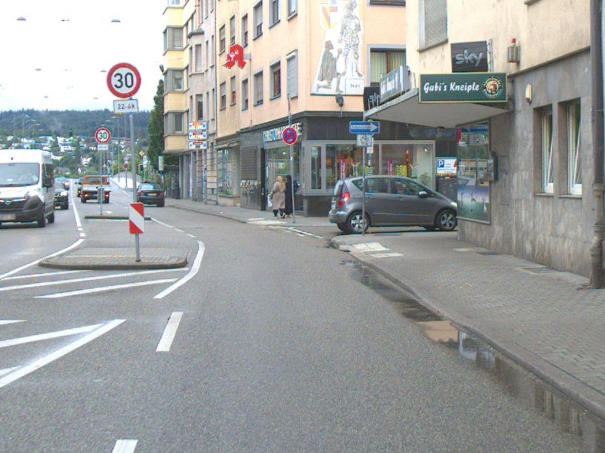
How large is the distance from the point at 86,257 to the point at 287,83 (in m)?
23.4

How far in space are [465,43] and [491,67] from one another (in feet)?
4.97

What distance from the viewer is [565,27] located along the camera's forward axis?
15.5 metres

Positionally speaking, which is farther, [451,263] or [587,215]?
[451,263]

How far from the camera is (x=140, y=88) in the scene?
17.9 m

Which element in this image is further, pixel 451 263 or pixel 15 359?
pixel 451 263

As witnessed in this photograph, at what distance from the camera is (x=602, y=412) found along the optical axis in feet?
22.8

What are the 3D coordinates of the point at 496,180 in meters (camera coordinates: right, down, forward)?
(3.71, -0.84, 19.95)

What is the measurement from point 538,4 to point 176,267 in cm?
734

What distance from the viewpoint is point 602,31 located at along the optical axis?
1377cm

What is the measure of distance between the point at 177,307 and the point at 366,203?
16107mm

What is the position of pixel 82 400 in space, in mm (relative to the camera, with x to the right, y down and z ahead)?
(-1545, 1166, 7479)

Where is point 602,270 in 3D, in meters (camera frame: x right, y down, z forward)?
(3.96, 0.56, 13.78)

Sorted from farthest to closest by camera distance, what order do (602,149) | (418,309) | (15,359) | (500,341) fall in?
(602,149), (418,309), (500,341), (15,359)

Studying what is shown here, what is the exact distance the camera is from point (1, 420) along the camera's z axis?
692cm

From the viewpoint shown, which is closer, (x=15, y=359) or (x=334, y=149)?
(x=15, y=359)

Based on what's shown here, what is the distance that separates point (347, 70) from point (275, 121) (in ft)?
22.3

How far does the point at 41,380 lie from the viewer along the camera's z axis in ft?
26.9

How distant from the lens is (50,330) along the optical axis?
10.8 meters

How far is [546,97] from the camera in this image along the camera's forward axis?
16.9m

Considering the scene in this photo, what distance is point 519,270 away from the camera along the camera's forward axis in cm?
1637

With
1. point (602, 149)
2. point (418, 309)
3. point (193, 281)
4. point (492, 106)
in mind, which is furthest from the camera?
point (492, 106)

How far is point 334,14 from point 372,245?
17.6 metres
